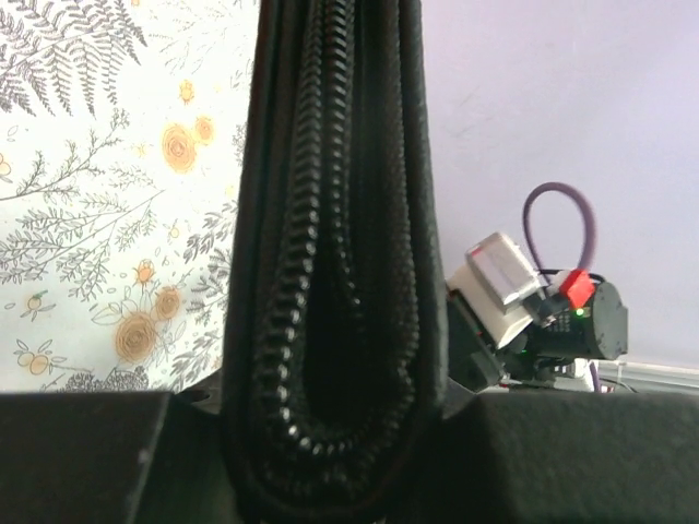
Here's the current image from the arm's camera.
Of the two, the point at (28, 378) and the point at (323, 368), the one nearest the camera is the point at (323, 368).
Comparing the point at (511, 75) with the point at (347, 346), the nearer to the camera is the point at (347, 346).
From the lens, the point at (84, 147) is about thirty-one centimetres away.
The point at (194, 313) has a depth from the camera of forty-two centimetres.
The direct distance between the point at (28, 378) and the point at (323, 368) works out to thirty centimetres.
From the look of it, the point at (323, 26) is eight centimetres from the camera.
